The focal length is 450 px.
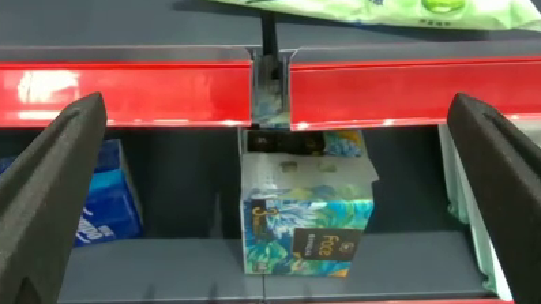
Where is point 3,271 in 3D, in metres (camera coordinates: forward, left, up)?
(0.069, 0.042, -0.019)

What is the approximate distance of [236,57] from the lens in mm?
259

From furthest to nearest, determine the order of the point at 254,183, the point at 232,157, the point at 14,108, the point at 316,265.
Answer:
the point at 232,157 > the point at 316,265 > the point at 254,183 > the point at 14,108

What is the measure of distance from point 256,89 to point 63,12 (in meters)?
0.136

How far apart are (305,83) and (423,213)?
0.485 metres

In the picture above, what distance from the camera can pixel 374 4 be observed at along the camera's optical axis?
25.8 centimetres

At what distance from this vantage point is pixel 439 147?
0.741 metres

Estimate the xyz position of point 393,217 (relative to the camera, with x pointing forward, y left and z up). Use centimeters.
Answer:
(67.9, -17.9, -9.5)

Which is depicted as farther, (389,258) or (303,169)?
(389,258)

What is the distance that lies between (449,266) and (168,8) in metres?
0.542

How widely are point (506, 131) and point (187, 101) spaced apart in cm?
19.0

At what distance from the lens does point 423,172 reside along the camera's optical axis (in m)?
0.719

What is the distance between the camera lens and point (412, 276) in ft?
2.086

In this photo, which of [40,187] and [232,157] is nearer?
[40,187]

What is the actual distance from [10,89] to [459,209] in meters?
0.614

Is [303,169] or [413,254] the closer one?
[303,169]

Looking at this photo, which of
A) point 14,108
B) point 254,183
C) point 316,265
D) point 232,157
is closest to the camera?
point 14,108

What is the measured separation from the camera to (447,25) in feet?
0.841

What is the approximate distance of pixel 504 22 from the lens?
242 mm

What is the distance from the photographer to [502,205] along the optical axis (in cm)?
10.2

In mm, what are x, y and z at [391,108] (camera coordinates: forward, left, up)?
(274, -73, 27)

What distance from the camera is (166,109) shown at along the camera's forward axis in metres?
0.264
